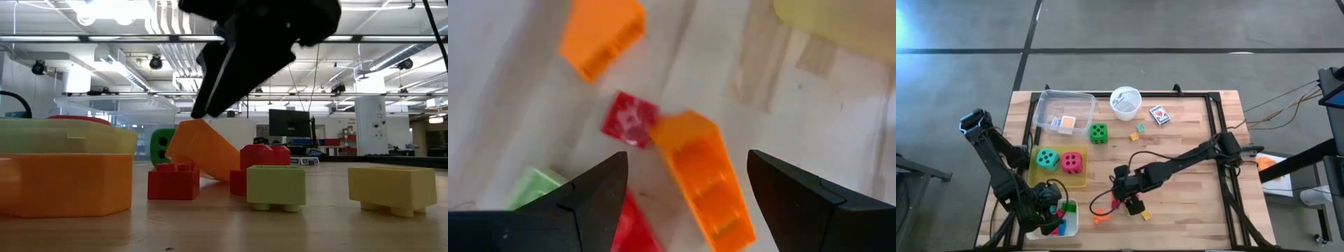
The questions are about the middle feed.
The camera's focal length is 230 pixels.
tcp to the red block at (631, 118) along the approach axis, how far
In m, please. 0.050 m
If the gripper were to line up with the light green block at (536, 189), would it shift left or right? left
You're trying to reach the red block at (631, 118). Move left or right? left
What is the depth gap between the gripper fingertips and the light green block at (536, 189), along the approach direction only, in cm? 2.0 cm
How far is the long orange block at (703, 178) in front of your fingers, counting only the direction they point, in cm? 1.2 cm
